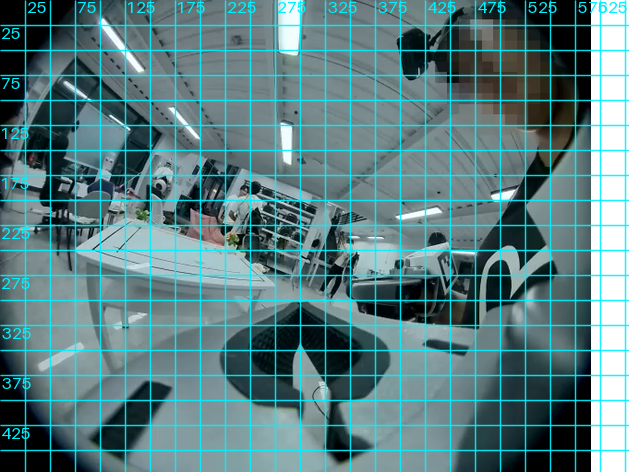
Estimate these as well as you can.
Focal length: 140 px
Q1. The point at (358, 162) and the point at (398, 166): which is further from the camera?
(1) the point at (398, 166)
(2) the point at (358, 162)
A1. 2

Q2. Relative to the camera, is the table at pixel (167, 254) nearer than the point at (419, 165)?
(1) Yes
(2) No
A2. 1

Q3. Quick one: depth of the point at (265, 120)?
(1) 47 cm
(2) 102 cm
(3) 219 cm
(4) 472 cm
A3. 3

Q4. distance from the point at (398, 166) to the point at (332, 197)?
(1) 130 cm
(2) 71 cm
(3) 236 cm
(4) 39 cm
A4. 3

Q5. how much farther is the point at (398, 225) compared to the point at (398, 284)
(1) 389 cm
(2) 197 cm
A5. 1

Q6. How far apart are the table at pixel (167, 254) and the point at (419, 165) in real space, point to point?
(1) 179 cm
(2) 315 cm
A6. 2

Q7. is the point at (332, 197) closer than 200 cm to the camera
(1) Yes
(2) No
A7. 2

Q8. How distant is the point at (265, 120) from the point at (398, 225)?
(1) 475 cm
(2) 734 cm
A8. 1

